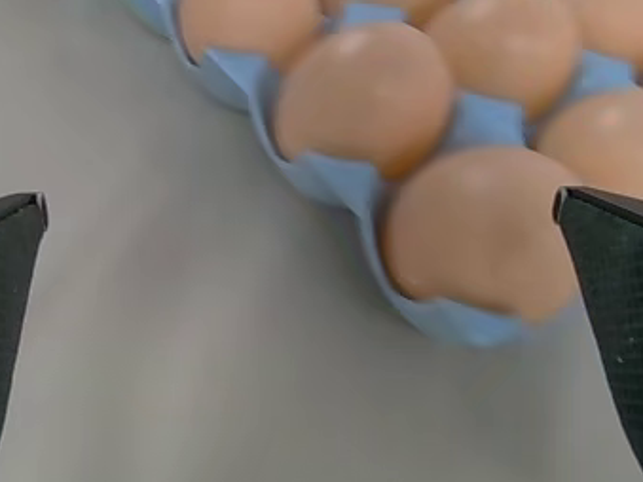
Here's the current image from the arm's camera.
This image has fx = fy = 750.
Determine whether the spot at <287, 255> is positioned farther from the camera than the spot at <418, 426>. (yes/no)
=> yes
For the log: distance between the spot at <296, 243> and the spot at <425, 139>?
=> 4.2cm
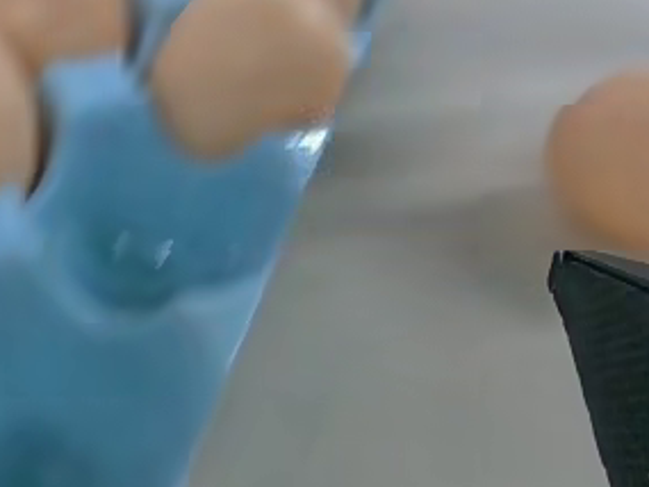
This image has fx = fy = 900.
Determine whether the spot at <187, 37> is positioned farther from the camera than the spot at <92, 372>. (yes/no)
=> yes
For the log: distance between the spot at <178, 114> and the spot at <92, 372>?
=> 6.1cm
